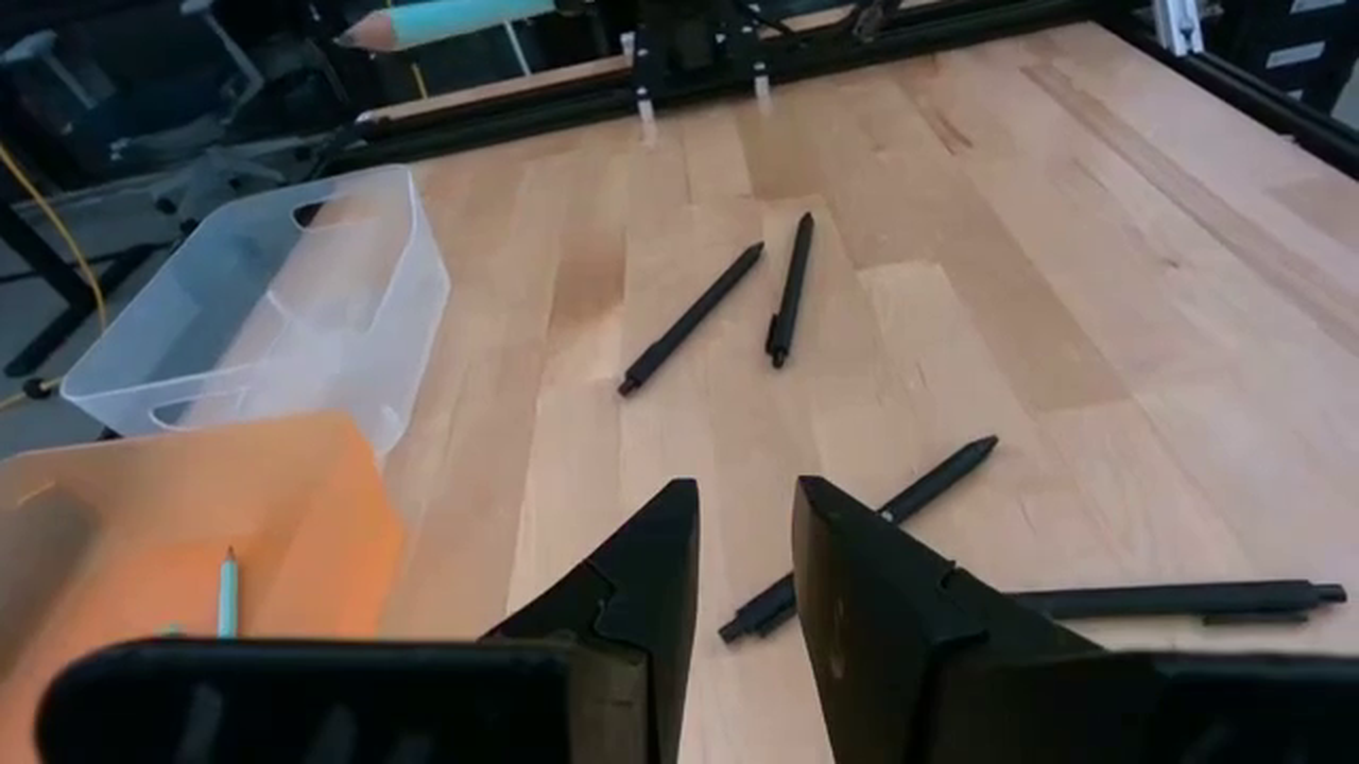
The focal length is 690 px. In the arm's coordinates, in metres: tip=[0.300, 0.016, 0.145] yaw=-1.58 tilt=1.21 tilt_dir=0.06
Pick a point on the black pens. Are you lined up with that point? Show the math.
Black pens: pixel (691, 319)
Going straight down, the gripper lands: below the picture
Offset right in the picture ≈ -0.032 m
Offset up in the picture ≈ 0.250 m
Picture right, in the arm's axes = (cos(yaw), sin(yaw)) = (cos(-1.58), sin(-1.58)) = (-0.009, -1.000)
Picture up, in the arm's axes = (-sin(yaw), cos(yaw)) = (1.000, -0.009)
Move = offset right × picture right + offset up × picture up = -0.032 × (-0.009, -1.000) + 0.250 × (1.000, -0.009) = (0.250, 0.030) m
Goal = tip + move = (0.300, 0.016) + (0.250, 0.030) = (0.550, 0.046) m
Length of the move = √(0.250² + 0.030²) = 0.252 m
Lined up (within 0.02 m)? 0.252 ≥ 0.02, so no
